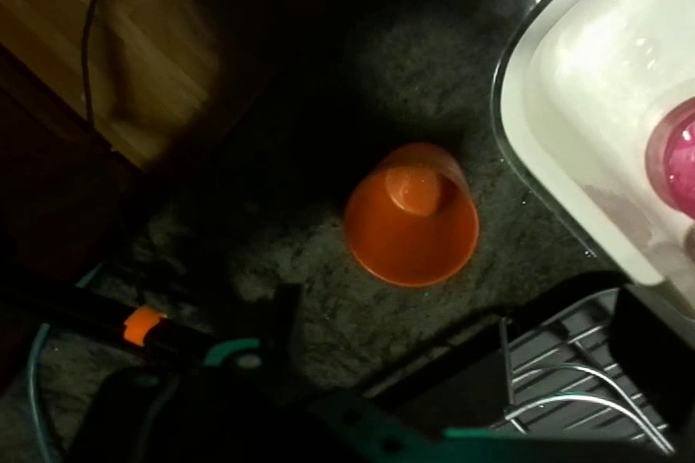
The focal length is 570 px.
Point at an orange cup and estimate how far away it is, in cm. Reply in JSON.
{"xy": [409, 225], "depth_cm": 38.6}
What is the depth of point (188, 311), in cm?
49.0
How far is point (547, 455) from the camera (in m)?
0.091
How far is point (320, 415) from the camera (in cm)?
9.1
